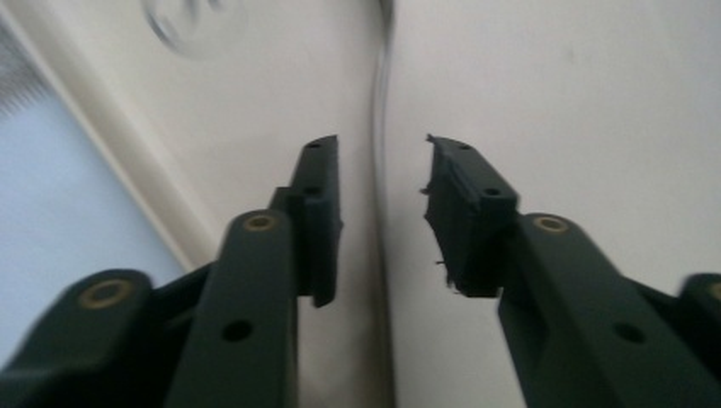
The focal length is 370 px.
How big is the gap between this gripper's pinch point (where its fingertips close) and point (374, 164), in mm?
19

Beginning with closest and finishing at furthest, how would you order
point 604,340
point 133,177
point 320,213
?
point 604,340, point 320,213, point 133,177

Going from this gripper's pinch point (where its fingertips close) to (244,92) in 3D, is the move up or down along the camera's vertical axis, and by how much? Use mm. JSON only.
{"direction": "up", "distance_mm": 31}

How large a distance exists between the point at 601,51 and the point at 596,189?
5.4cm

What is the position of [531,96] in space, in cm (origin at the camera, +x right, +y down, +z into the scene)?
(6.4, -4.1, 13.7)

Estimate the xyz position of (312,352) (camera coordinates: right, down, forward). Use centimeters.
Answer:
(-1.6, 4.8, 11.9)

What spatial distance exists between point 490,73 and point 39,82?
0.14 metres

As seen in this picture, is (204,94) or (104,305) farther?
(204,94)

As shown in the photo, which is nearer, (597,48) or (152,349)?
(152,349)

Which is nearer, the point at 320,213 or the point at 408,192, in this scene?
the point at 320,213

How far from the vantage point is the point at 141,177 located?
0.352 ft

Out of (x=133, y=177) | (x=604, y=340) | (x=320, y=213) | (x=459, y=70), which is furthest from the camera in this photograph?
(x=459, y=70)

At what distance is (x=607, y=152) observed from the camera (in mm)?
144

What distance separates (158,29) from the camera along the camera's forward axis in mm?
111

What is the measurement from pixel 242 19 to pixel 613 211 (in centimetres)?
15.3

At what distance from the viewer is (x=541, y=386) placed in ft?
0.21

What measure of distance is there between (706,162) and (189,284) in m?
0.20

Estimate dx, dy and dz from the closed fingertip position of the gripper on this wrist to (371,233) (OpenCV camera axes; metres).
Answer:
(-0.001, 0.015, 0.017)

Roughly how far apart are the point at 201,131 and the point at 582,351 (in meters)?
0.11

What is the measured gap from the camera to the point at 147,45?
0.363 ft

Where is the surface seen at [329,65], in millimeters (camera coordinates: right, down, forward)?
(-10, -46, 122)

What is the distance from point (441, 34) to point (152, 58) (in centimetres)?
9.5

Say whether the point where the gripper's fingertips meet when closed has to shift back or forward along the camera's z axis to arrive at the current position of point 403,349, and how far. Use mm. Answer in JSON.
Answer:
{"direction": "forward", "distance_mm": 18}

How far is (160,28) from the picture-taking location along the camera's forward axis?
11.2cm

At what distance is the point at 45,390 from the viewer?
0.156 feet

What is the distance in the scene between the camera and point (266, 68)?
0.12m

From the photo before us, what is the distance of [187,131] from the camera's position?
0.370ft
